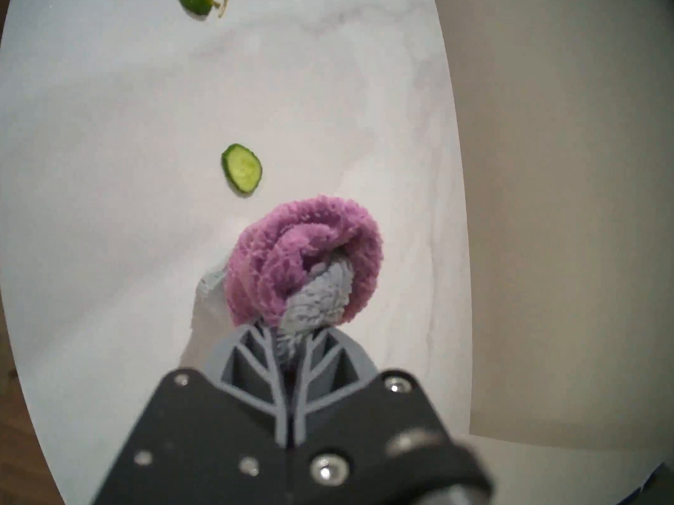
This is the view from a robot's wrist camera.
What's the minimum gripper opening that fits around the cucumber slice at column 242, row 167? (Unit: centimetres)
3.1 cm
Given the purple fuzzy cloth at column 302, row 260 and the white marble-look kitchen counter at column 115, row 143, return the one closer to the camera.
the purple fuzzy cloth
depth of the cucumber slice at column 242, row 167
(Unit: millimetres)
191 mm
